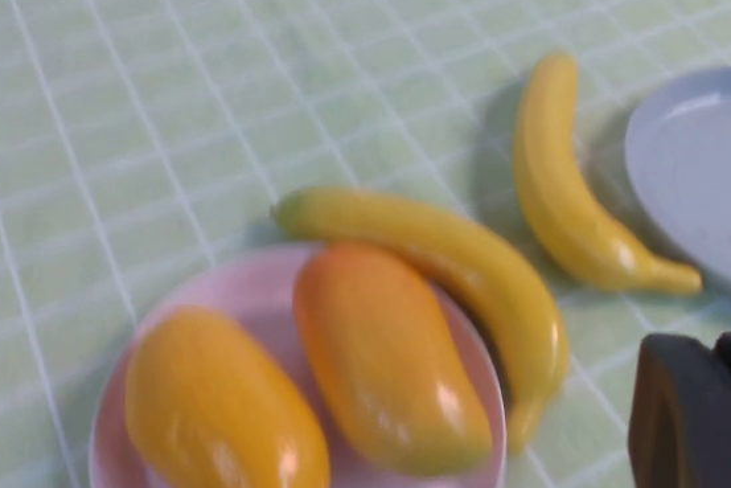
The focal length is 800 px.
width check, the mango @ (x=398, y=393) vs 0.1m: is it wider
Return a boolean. False
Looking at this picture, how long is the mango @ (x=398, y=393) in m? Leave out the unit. 0.116
